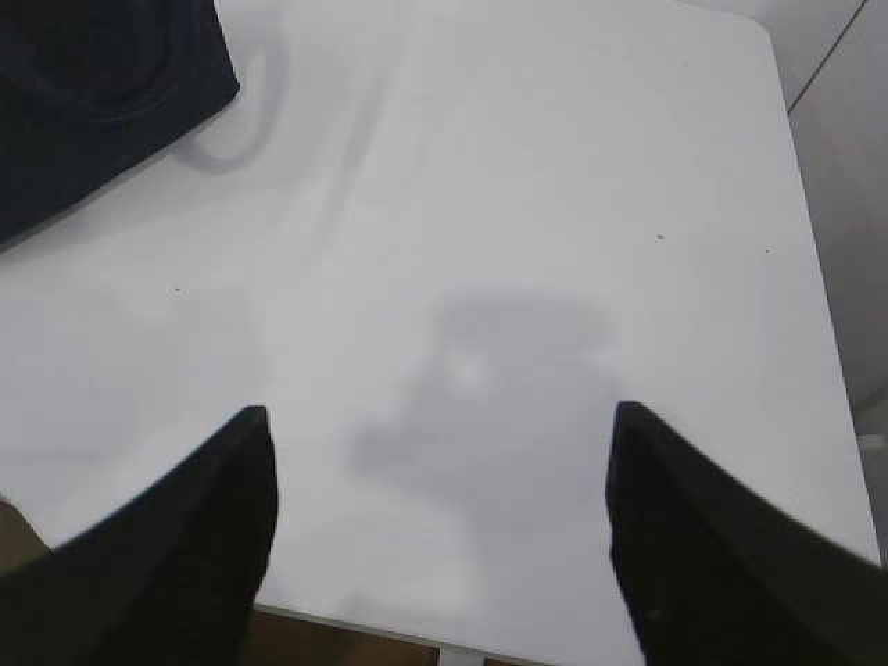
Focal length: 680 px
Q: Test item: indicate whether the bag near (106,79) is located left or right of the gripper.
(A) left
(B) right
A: (A) left
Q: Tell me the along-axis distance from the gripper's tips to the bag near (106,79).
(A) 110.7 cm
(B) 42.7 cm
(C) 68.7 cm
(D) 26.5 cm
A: (D) 26.5 cm
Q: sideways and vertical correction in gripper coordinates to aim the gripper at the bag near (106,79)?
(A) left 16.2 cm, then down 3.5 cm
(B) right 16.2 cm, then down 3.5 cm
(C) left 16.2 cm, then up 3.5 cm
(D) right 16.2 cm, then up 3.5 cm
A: (C) left 16.2 cm, then up 3.5 cm
